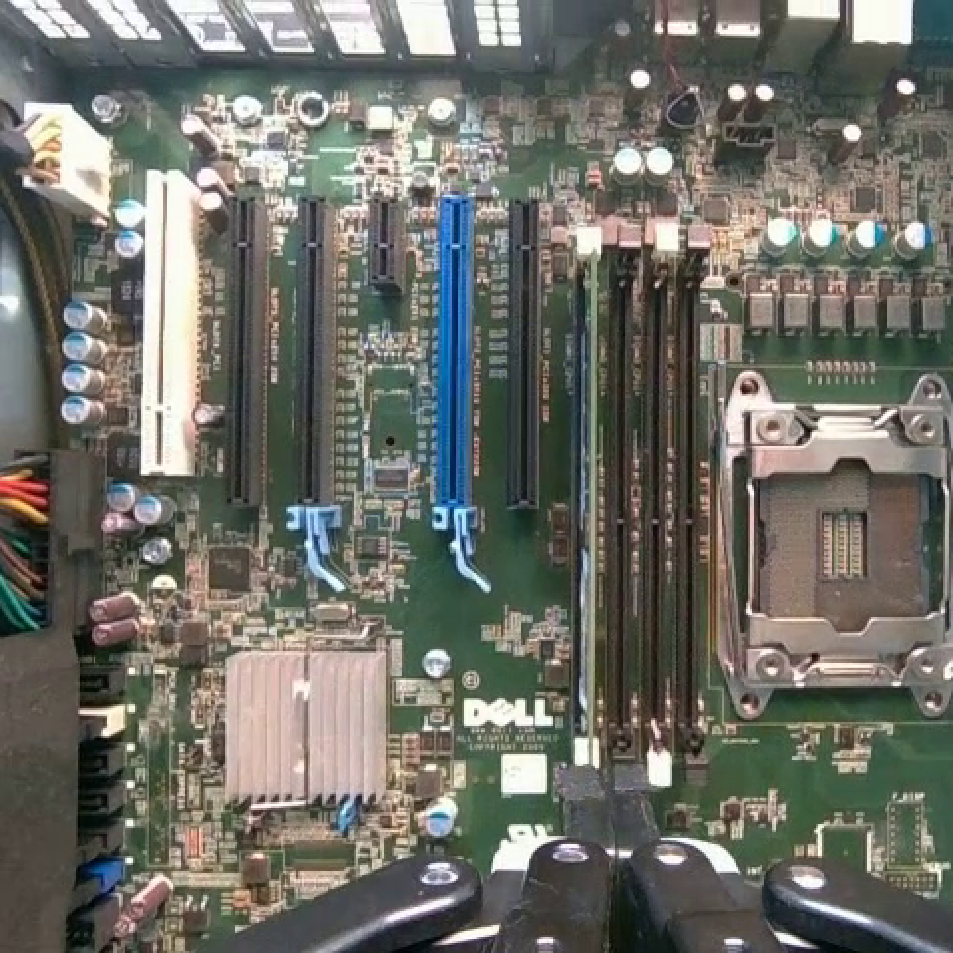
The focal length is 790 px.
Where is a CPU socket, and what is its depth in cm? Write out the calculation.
Position in the image: (844, 556)
Edges: (851, 406), (851, 687)
Size in the image = 687 - 406 = 281 px
True size: about 8.4 cm
Distance from the camera = focal length * true size / size in the image = 790 * 8.4 / 281 = 23.6 cm
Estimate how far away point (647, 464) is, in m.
0.235
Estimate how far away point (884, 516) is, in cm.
23.6
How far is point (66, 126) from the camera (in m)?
0.213
